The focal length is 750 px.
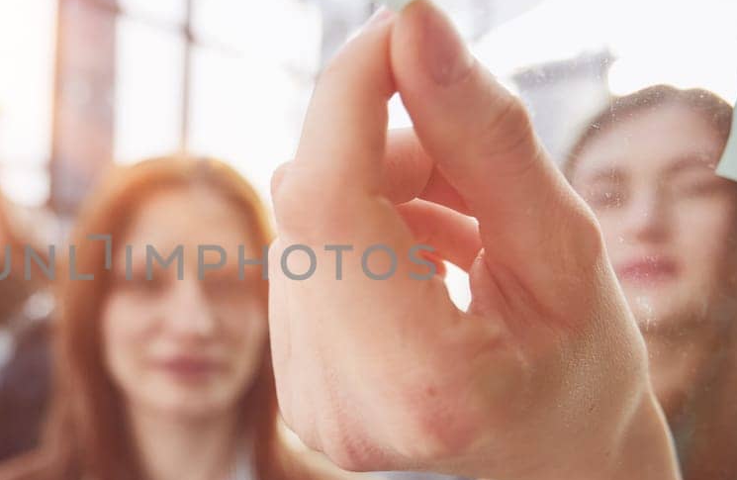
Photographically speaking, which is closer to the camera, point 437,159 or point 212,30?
point 437,159

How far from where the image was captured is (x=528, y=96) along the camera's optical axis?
1.35ft

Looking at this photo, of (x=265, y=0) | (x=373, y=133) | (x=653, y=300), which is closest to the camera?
(x=373, y=133)

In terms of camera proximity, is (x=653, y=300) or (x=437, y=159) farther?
(x=653, y=300)

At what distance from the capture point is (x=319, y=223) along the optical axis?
0.80 feet

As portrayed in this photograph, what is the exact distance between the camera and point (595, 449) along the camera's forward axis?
13.1 inches

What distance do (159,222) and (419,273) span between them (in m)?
0.36

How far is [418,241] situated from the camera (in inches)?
11.3

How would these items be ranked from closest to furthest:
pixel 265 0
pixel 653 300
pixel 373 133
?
pixel 373 133 → pixel 653 300 → pixel 265 0

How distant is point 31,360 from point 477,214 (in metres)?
0.49

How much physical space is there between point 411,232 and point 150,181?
0.35 metres

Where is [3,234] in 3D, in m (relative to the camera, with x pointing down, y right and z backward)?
(-0.01, -0.29, -0.55)

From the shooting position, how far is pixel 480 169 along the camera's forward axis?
0.24 meters

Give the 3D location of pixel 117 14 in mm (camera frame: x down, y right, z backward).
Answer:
(-179, -199, -567)

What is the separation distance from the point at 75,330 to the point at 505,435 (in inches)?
16.7

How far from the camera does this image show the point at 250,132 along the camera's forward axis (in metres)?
0.57

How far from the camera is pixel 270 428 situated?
2.08ft

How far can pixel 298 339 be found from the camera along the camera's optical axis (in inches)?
11.4

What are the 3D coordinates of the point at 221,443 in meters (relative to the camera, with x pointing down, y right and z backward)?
(0.18, -0.13, -0.63)

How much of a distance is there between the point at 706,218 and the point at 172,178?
1.18ft

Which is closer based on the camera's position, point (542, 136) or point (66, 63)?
point (542, 136)

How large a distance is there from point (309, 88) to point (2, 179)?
0.84ft

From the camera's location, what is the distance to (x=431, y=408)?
0.85 feet
